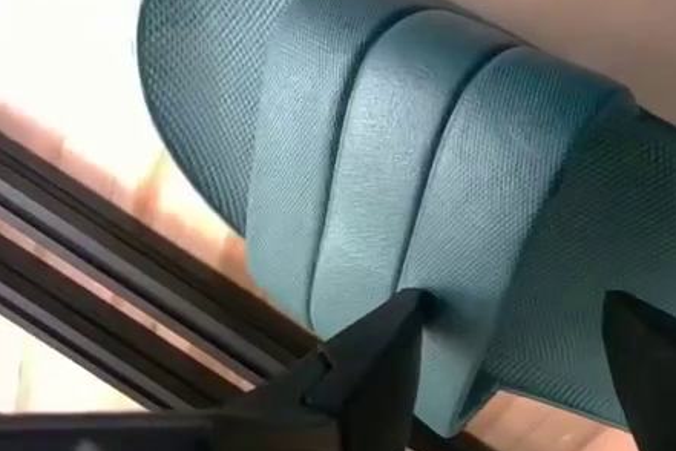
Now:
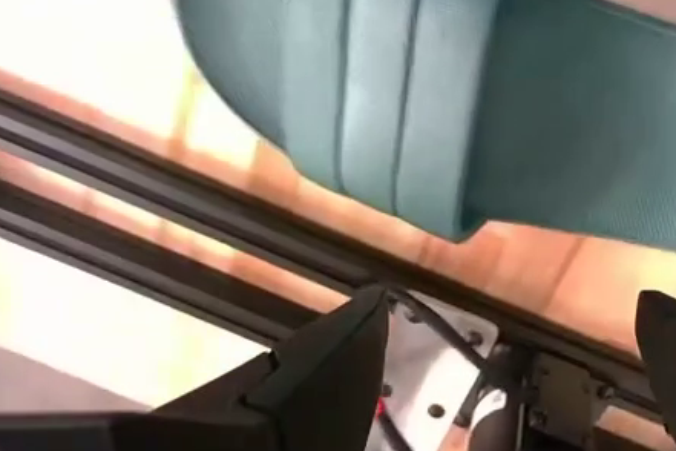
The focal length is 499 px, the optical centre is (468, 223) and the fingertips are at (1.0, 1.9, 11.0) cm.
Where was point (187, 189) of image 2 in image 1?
[144, 267]
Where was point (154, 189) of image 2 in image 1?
[107, 260]
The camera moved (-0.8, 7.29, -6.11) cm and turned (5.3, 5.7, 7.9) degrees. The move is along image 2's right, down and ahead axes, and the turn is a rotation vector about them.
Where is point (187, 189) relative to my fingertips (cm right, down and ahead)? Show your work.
Same point in image 1: (144, 267)
Lens distortion: small
Without the rotation = (144, 267) rotated by (-5.3, -5.7, -7.9) degrees = (75, 371)
Parallax in y = 371 - 189 = 182 px
Pixels from centre = 371 - 223 = 148 px
Depth = (focal length * move down - pixels from centre * move ahead) / parallax = (499 * 7.29 - 148 * (-6.11)) / 182 = (3637.71 - (-904.28)) / 182 = 4541.99 / 182 = 25.0 cm
Right of the camera: about -14.3 cm
Down from the camera: about -1.7 cm
From the fingertips = (right, down, depth) - fingertips = (-14.3, -1.7, 25.0) - (1.0, 1.9, 11.0) = (-15.3, -3.6, 14.0) cm
Between the fingers? no
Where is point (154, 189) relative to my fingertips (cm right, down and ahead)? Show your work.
Same point in image 1: (107, 260)
Lens distortion: small
Without the rotation = (107, 260) rotated by (-5.3, -5.7, -7.9) degrees = (31, 370)
Parallax in y = 370 - 189 = 181 px
Pixels from centre = 370 - 223 = 147 px
Depth = (focal length * move down - pixels from centre * move ahead) / parallax = (499 * 7.29 - 147 * (-6.11)) / 181 = (3637.71 - (-898.17)) / 181 = 4535.88 / 181 = 25.1 cm
Right of the camera: about -16.0 cm
Down from the camera: about -1.7 cm
From the fingertips = (right, down, depth) - fingertips = (-16.0, -1.7, 25.1) - (1.0, 1.9, 11.0) = (-17.0, -3.6, 14.1) cm
Between the fingers? no
